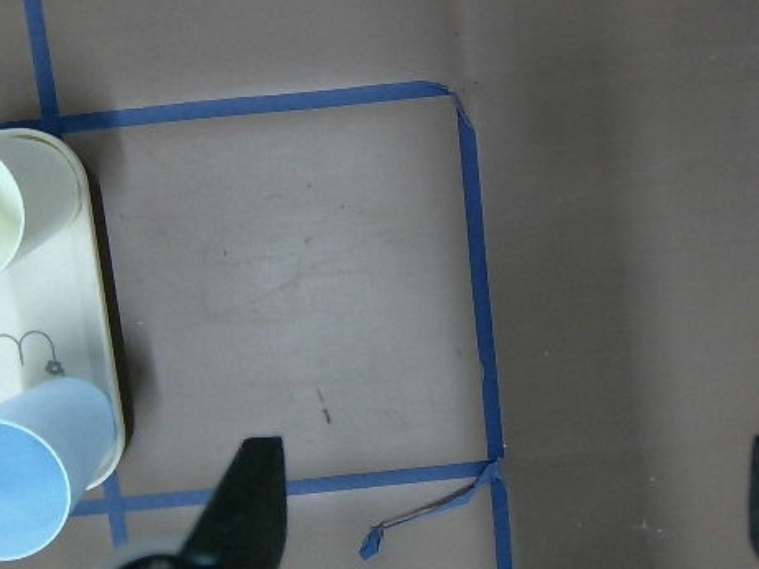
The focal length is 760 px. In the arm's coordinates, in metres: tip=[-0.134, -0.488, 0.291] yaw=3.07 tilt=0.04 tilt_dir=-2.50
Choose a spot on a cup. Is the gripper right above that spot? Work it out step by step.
Cup: pixel (17, 466)
Spot straight below the gripper: (473, 230)
Gap right in the image: about -0.268 m
Gap up in the image: about -0.129 m
Image right, in the arm's axes = (cos(yaw), sin(yaw)) = (cos(3.07), sin(3.07)) = (-0.997, 0.072)
Image up, in the arm's axes = (-sin(yaw), cos(yaw)) = (-0.072, -0.997)
Move = gap right * image right + gap up * image up = -0.268 * (-0.997, 0.072) + (-0.129) * (-0.072, -0.997) = (0.276, 0.109) m
New position = tip + move = (-0.134, -0.488) + (0.276, 0.109) = (0.142, -0.379) m
Distance to move = sqrt(0.276^2 + 0.109^2) = 0.297 m
Lined up (within 0.02 m)? 0.297 >= 0.02, so no
